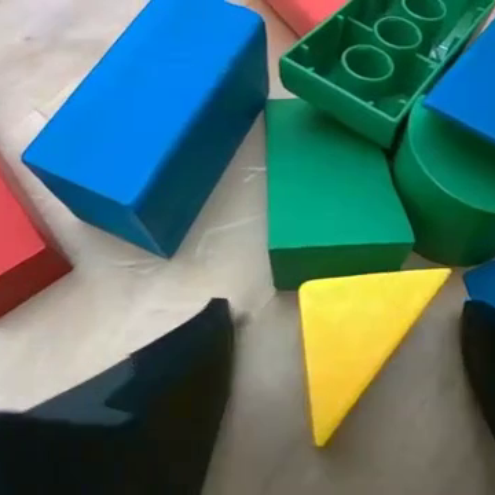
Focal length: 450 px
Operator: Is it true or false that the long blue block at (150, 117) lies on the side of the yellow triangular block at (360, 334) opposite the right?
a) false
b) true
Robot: b
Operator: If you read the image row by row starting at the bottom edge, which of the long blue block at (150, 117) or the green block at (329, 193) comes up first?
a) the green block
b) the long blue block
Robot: a
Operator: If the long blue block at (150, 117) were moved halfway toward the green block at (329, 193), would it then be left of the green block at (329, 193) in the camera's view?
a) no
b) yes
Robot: b
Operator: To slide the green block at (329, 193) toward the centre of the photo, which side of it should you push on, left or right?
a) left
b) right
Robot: b
